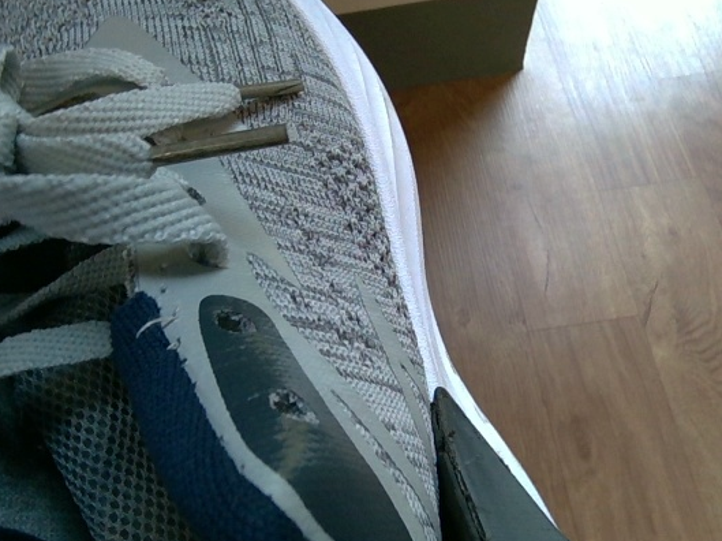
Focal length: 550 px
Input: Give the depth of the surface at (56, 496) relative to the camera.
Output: 3 inches
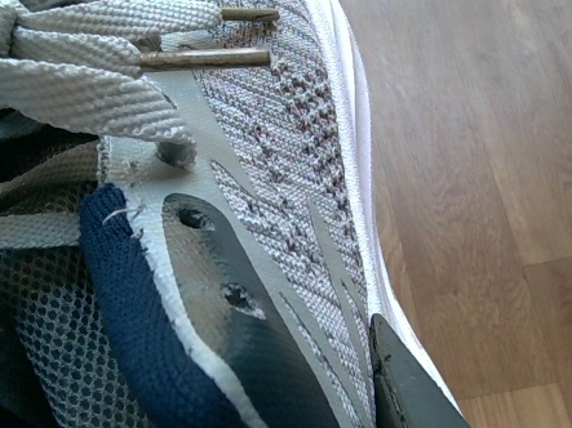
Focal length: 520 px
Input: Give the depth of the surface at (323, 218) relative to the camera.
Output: 4 inches
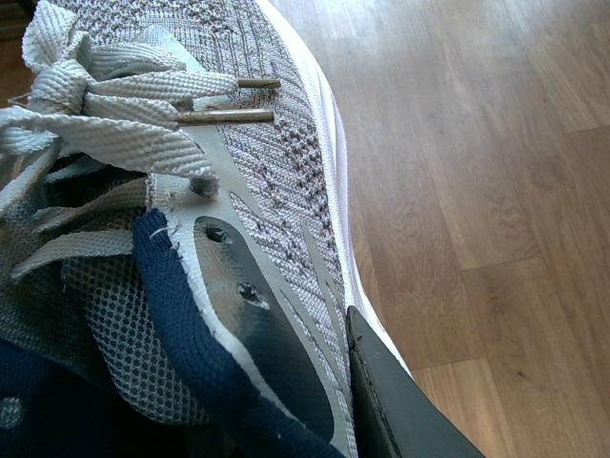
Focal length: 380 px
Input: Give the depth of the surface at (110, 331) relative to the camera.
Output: 3 inches
